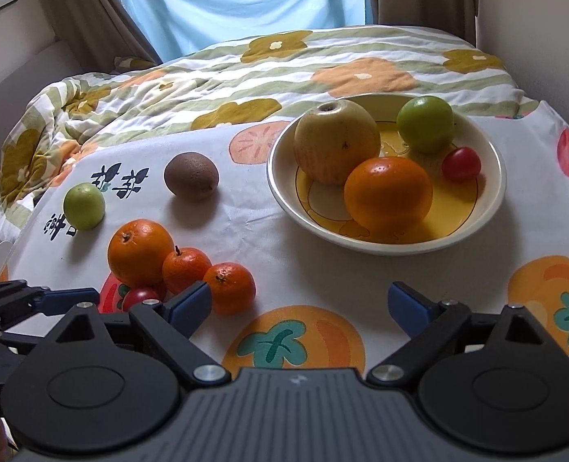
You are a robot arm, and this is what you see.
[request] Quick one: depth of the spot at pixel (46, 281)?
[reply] 26.5 cm.
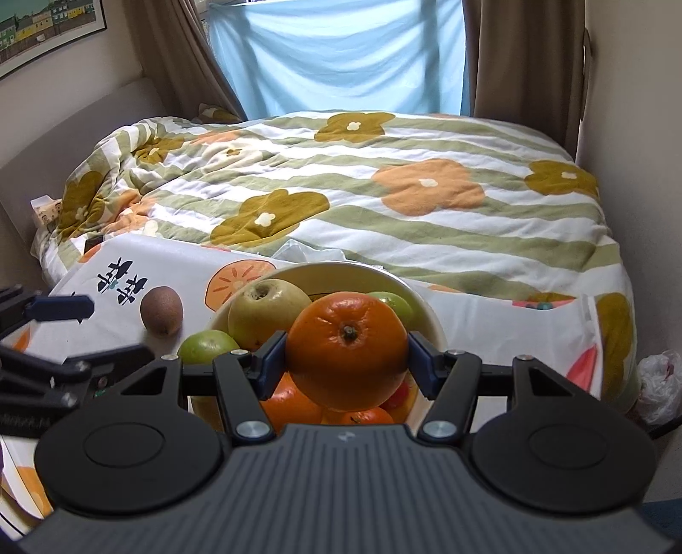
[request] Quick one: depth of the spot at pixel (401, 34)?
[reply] 113.7 cm.
